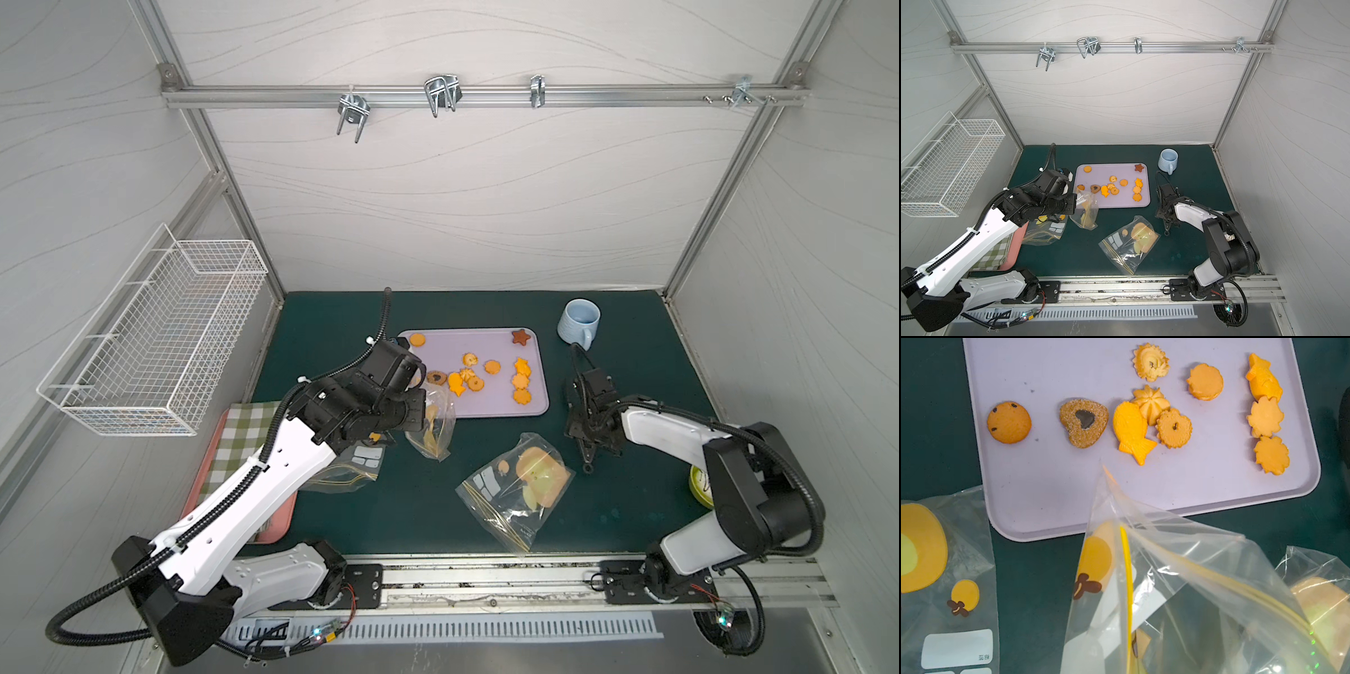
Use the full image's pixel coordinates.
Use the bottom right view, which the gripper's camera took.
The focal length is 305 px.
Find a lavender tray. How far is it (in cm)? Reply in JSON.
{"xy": [1069, 488], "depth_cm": 31.8}
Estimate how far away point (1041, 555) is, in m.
0.306
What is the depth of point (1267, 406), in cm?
35.4
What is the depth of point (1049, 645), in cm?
29.8
